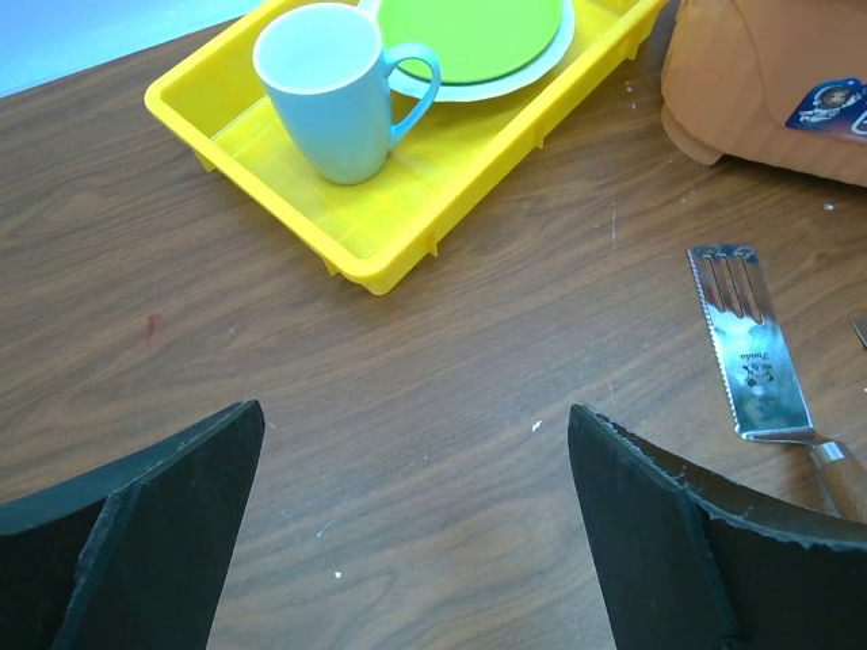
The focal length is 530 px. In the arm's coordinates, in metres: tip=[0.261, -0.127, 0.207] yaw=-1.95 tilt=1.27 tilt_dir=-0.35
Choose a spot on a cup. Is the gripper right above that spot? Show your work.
Cup: at (323, 64)
Where the gripper would land: (452, 498)
Offset right in the picture ≈ -0.079 m
Offset up in the picture ≈ 0.270 m
Picture right, in the arm's axes = (cos(yaw), sin(yaw)) = (cos(-1.95), sin(-1.95)) = (-0.370, -0.929)
Picture up, in the arm's axes = (-sin(yaw), cos(yaw)) = (0.929, -0.370)
Move = offset right · picture right + offset up · picture up = -0.079 · (-0.370, -0.929) + 0.270 · (0.929, -0.370) = (0.280, -0.027) m
Target = tip + move = (0.261, -0.127) + (0.280, -0.027) = (0.541, -0.154) m
Distance to move = √(0.280² + (-0.027)²) = 0.281 m
Lined up (within 0.02 m)? 0.281 ≥ 0.02, so no
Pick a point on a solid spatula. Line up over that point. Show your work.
Solid spatula: at (760, 378)
Where the gripper would land: (452, 498)
Offset right in the picture ≈ 0.200 m
Offset up in the picture ≈ 0.072 m
Picture right, in the arm's axes = (cos(yaw), sin(yaw)) = (cos(-1.95), sin(-1.95)) = (-0.370, -0.929)
Picture up, in the arm's axes = (-sin(yaw), cos(yaw)) = (0.929, -0.370)
Move = offset right · picture right + offset up · picture up = 0.200 · (-0.370, -0.929) + 0.072 · (0.929, -0.370) = (-0.007, -0.212) m
Target = tip + move = (0.261, -0.127) + (-0.007, -0.212) = (0.254, -0.339) m
Distance to move = √((-0.007)² + (-0.212)²) = 0.212 m
Lined up before moving (within 0.02 m)? 0.212 ≥ 0.02, so no
